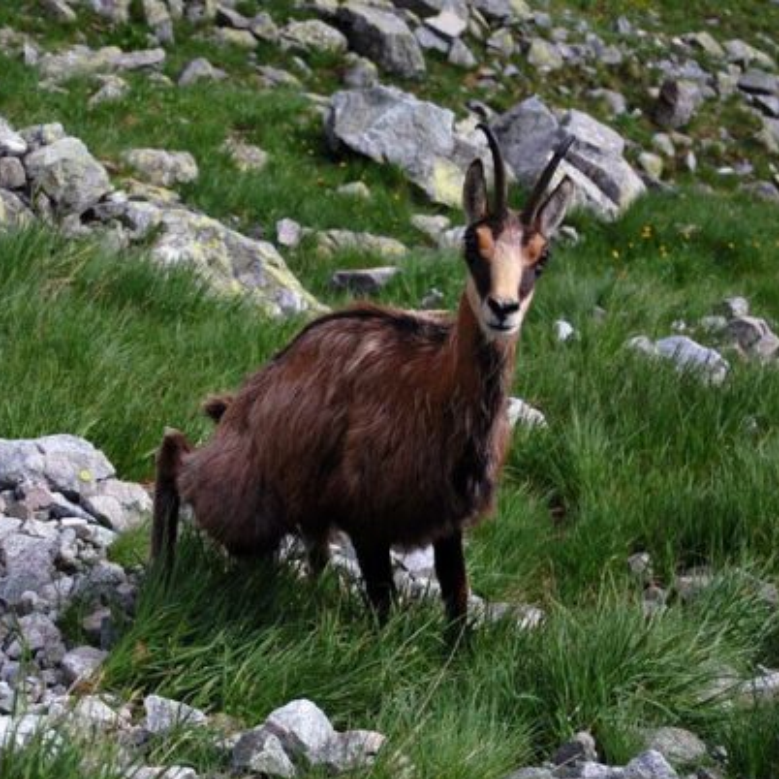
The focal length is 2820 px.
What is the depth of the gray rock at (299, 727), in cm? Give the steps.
Edge pixels: (275, 709), (321, 759)
Real span ≈ 17.4 cm
Span in the image = √((321 − 275)² + (759 − 709)²) = 68 px
Distance = focal length × real span ÷ span in the image = 2820 × 17.4 ÷ 68 = 721.6 cm
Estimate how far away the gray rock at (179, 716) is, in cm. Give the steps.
Edge pixels: (143, 719), (207, 718)
Real span ≈ 16.7 cm
Span in the image = √((207 − 143)² + (719 − 718)²) = 64 px
Distance = focal length × real span ÷ span in the image = 2820 × 16.7 ÷ 64 = 735.8 cm
